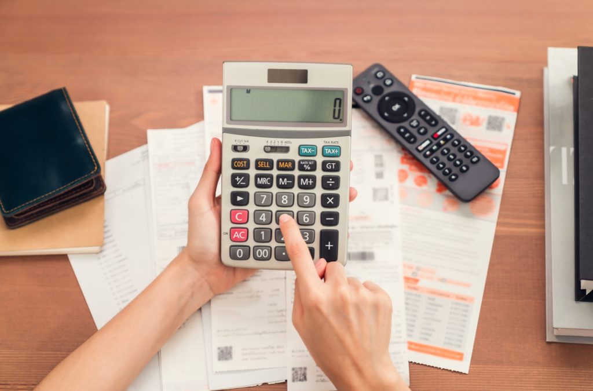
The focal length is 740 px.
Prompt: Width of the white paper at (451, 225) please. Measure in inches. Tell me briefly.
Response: I'd say 3.4 inches.

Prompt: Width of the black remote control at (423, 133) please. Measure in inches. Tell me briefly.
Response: I'd say 1.7 inches.

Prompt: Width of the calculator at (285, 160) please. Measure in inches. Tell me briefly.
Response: I'd say 4.2 inches.

